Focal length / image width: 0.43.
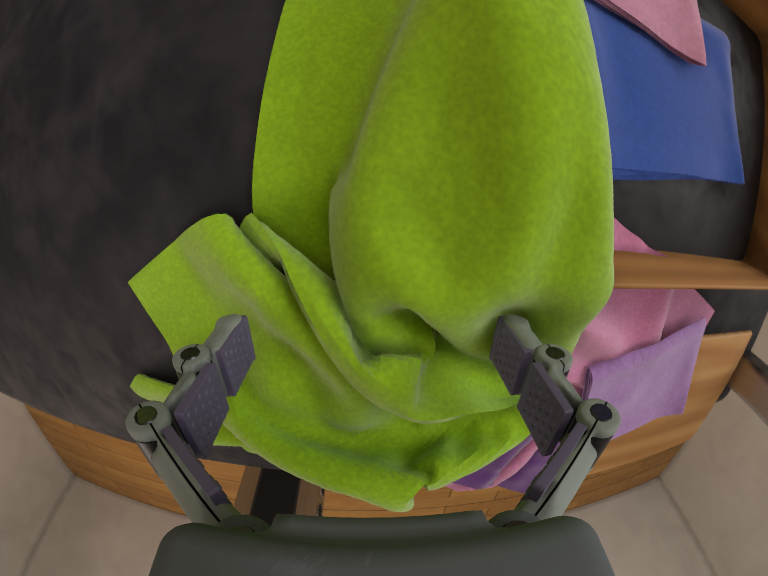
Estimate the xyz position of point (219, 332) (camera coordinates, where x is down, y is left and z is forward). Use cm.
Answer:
(1.7, 6.4, 11.5)

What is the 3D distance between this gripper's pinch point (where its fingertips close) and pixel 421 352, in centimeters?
2.5

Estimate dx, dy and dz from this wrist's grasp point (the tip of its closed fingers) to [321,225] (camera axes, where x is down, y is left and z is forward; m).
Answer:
(-0.053, 0.027, 0.025)

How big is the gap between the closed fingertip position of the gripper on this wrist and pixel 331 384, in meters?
0.041

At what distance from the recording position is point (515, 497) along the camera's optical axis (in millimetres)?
1715

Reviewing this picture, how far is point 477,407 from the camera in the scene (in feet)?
0.511

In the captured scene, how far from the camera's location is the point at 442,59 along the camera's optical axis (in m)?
0.089

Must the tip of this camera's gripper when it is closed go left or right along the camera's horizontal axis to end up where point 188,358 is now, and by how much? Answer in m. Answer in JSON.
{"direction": "left", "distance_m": 0.063}

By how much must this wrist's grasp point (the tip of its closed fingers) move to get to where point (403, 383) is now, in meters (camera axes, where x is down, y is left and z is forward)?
(0.018, -0.013, -0.006)

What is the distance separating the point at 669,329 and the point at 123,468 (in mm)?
2807

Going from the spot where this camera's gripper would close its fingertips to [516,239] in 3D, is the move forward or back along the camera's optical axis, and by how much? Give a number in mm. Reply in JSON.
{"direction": "back", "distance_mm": 39}

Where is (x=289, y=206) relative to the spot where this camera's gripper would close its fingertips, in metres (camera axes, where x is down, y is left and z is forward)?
(-0.062, 0.043, 0.018)

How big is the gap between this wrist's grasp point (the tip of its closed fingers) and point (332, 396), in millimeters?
51

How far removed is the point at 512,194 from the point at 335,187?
0.250 feet

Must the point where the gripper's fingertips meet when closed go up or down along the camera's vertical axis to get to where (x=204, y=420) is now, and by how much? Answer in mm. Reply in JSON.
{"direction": "down", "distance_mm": 21}

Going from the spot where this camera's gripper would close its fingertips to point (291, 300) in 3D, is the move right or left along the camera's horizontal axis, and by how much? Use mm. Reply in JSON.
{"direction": "left", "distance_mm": 38}

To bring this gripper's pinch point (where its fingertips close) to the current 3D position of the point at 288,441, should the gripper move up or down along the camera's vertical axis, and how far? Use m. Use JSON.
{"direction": "down", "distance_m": 0.062}

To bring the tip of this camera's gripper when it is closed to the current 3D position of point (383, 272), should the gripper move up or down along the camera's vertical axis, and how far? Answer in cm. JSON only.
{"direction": "up", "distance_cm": 2.7}

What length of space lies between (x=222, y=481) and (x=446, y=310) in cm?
206.6

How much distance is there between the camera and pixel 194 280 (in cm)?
17.3
